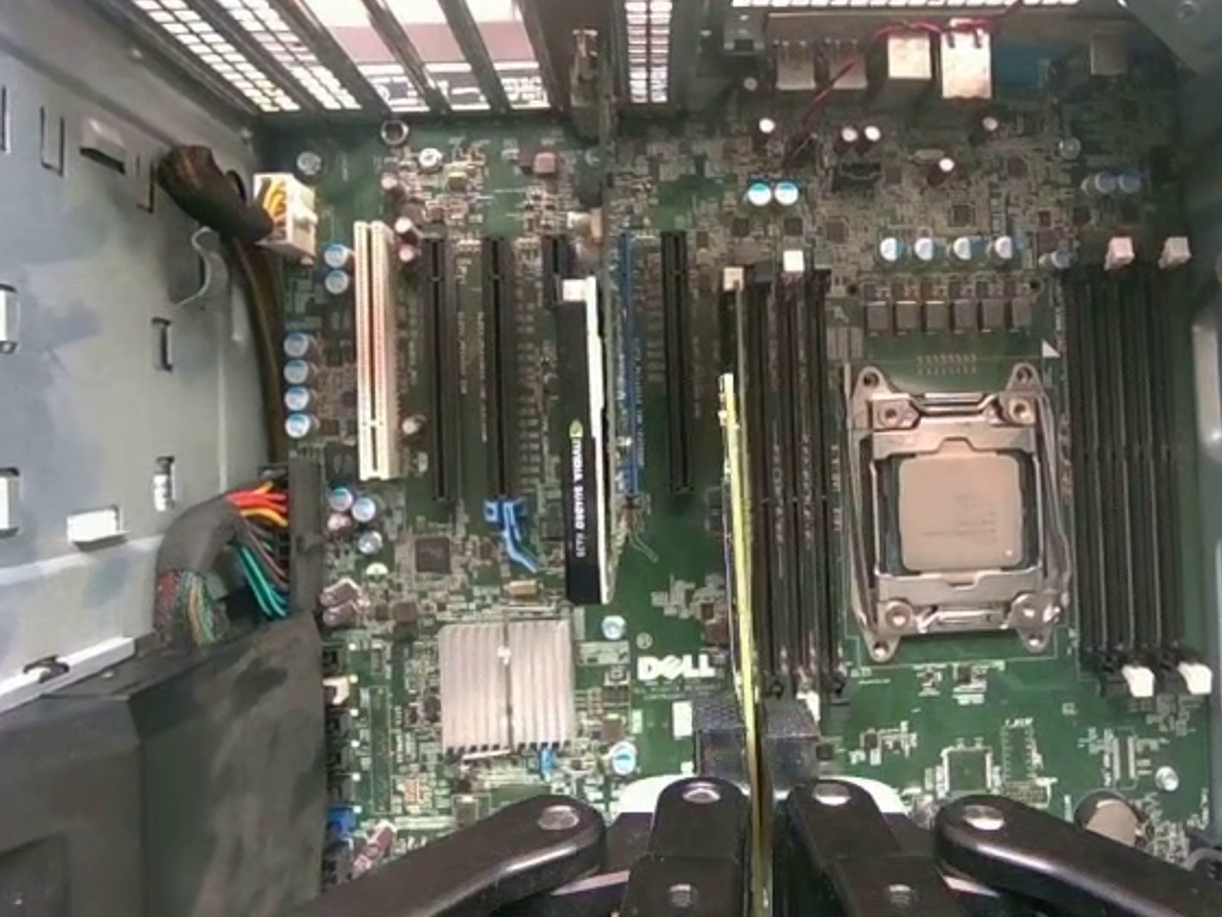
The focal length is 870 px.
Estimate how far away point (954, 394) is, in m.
0.30
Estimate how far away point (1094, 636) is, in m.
0.30
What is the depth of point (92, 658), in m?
0.20
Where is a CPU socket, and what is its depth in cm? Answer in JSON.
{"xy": [956, 540], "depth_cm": 29.9}
